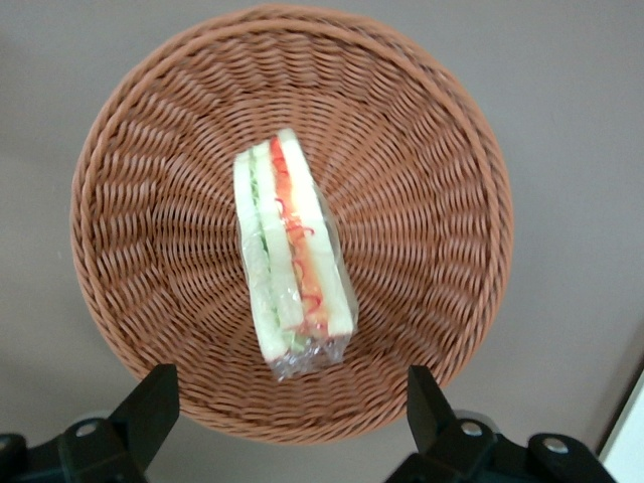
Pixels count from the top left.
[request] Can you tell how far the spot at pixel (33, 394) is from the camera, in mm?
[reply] 337mm
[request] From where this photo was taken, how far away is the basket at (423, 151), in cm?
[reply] 28.1cm
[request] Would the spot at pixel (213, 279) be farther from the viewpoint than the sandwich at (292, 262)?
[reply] yes
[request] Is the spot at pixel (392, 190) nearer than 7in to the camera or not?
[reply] no
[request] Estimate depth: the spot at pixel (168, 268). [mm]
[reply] 303mm
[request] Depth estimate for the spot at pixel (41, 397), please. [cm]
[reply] 33.7cm
